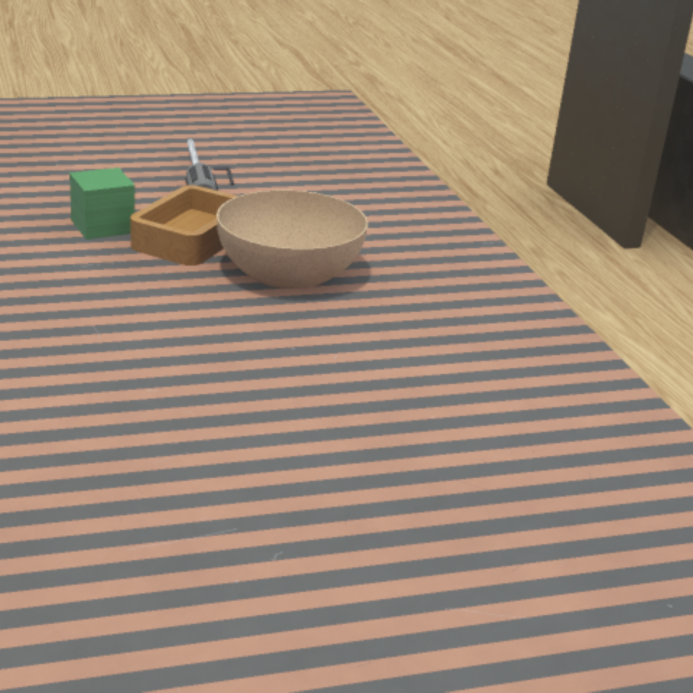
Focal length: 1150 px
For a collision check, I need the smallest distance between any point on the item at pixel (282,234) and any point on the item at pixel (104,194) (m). 0.077 meters
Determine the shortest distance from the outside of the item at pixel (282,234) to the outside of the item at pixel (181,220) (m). 0.007 meters
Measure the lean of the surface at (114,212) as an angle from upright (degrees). 0°
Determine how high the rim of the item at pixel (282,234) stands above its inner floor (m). 0.040 meters
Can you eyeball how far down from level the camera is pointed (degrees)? 29°
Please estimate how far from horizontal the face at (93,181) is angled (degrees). 0°
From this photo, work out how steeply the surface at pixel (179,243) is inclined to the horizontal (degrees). 90°
